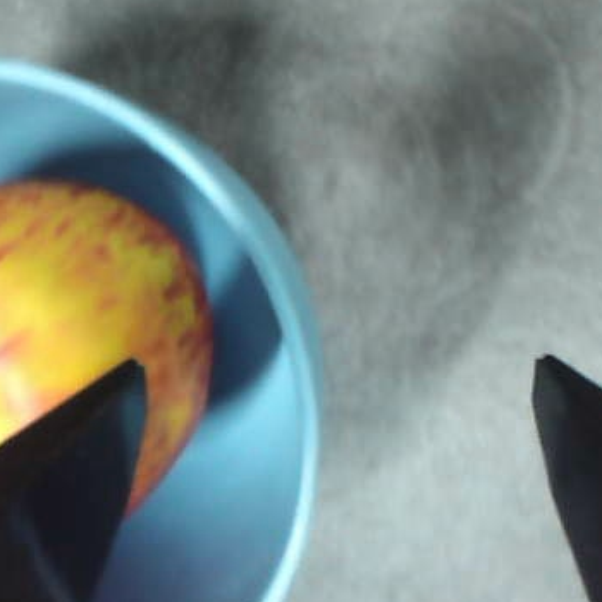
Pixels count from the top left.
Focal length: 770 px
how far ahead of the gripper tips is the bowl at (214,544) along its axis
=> 1.9 cm
